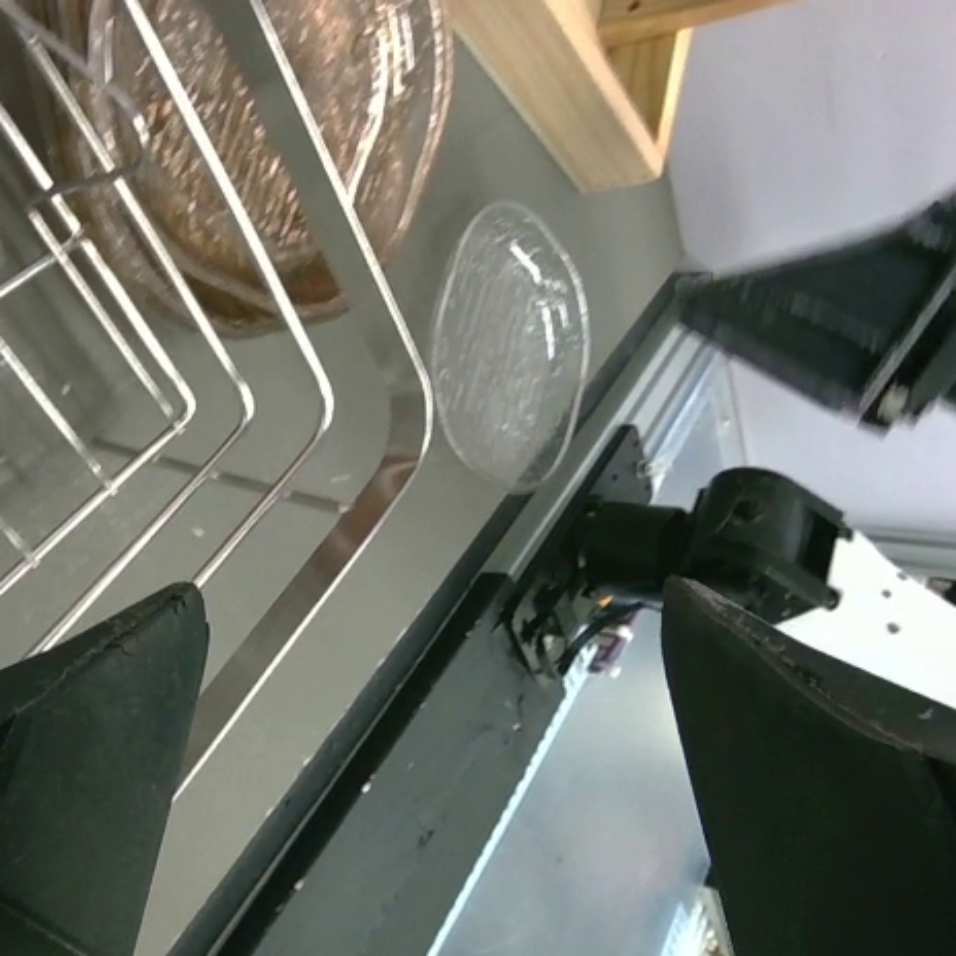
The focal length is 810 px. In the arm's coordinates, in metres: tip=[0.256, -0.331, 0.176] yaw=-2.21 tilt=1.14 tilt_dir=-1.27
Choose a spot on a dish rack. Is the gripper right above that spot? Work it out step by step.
Dish rack: pixel (5, 452)
Spot straight below the gripper: (33, 545)
Gap right in the picture ≈ -0.007 m
Gap up in the picture ≈ 0.028 m
Picture right, in the arm's axes = (cos(yaw), sin(yaw)) = (cos(-2.21), sin(-2.21)) = (-0.597, -0.803)
Picture up, in the arm's axes = (-sin(yaw), cos(yaw)) = (0.803, -0.597)
Move = gap right × picture right + gap up × picture up = -0.007 × (-0.597, -0.803) + 0.028 × (0.803, -0.597) = (0.027, -0.011) m
Goal = tip + move = (0.256, -0.331) + (0.027, -0.011) = (0.283, -0.342) m
Length of the move = √(0.027² + (-0.011)²) = 0.029 m
Lined up (within 0.02 m)? 0.029 ≥ 0.02, so no
